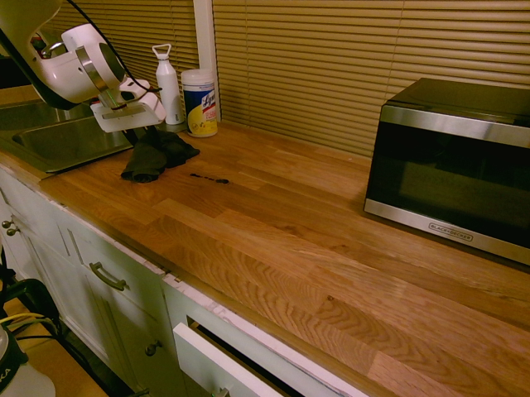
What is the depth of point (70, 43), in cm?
71.1
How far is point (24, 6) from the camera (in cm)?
47.6
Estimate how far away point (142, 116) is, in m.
0.83
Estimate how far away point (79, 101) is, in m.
0.70
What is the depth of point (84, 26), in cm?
70.7
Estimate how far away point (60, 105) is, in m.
0.68
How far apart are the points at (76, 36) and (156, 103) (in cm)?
20.7
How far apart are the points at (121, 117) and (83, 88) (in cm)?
17.7
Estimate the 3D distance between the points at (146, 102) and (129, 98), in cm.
3.8
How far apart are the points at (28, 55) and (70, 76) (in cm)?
9.1
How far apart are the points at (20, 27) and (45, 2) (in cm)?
6.7
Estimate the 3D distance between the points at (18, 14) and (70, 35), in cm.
22.8
